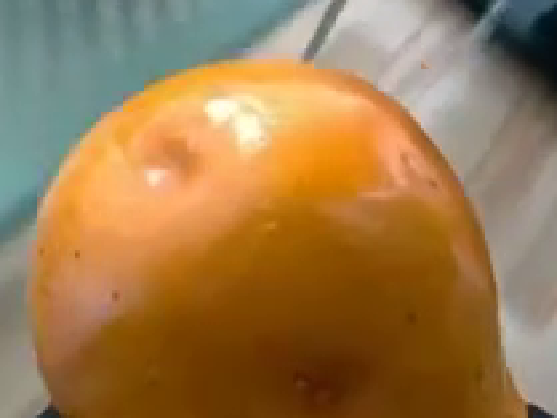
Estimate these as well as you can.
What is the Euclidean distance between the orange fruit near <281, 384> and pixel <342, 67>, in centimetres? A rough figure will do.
approximately 47 centimetres

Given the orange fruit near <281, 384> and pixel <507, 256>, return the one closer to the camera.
the orange fruit near <281, 384>

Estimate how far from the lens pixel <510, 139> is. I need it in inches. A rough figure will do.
approximately 22 inches

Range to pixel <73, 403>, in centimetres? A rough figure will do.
approximately 8 centimetres

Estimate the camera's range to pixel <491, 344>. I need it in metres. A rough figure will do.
approximately 0.09 metres

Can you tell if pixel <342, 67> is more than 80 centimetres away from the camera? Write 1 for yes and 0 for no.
0

